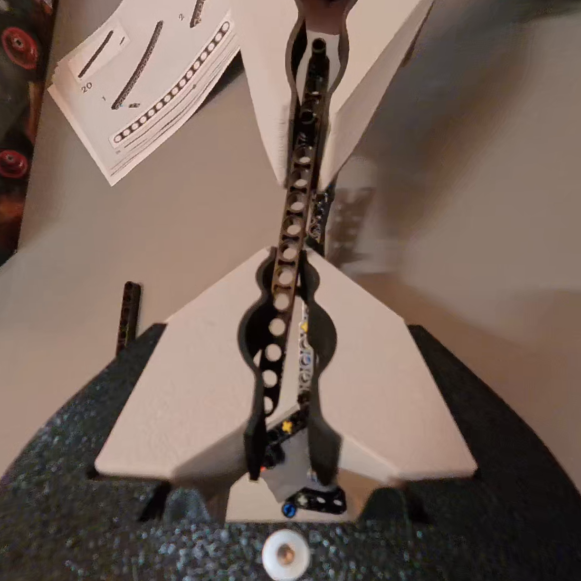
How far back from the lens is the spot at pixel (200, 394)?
about 7.7 centimetres

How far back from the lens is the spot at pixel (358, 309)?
about 10.2 centimetres

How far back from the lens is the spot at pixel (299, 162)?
about 12.5 centimetres

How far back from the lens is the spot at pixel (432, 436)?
about 7.0 centimetres

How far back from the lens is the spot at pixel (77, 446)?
about 6.7 centimetres

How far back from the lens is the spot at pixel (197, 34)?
about 27.9 centimetres

